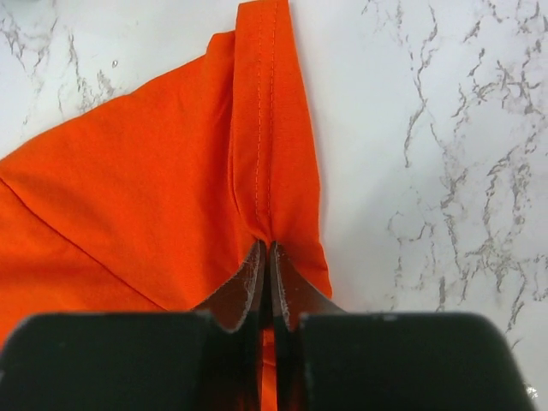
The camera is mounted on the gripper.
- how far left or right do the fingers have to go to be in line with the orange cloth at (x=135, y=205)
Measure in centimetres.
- left 6 centimetres
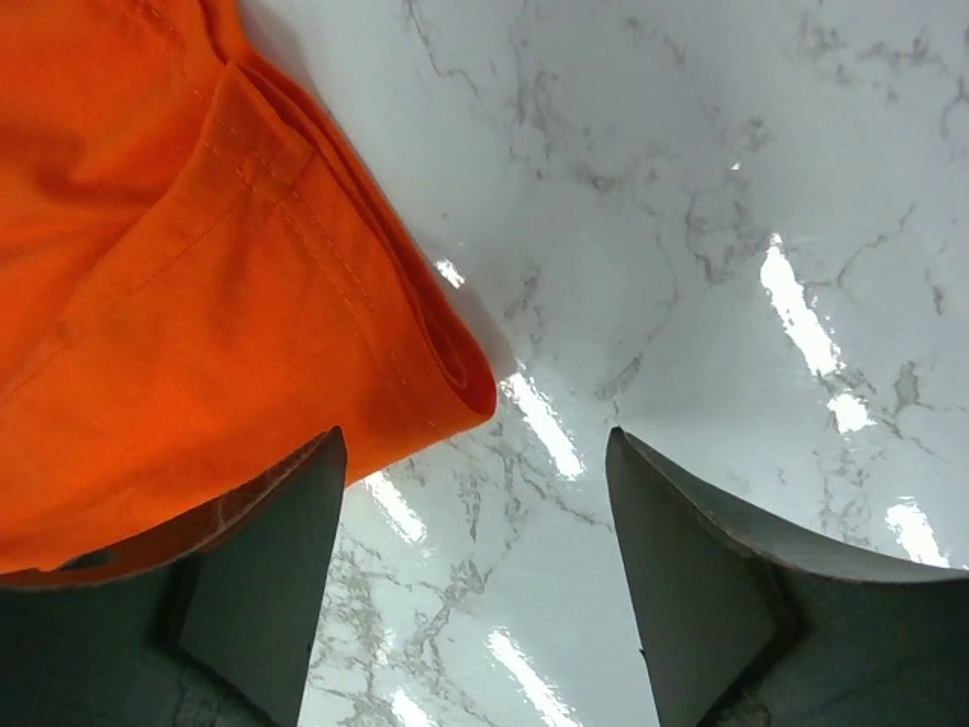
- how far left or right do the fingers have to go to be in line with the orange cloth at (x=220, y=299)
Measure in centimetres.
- left 7 centimetres
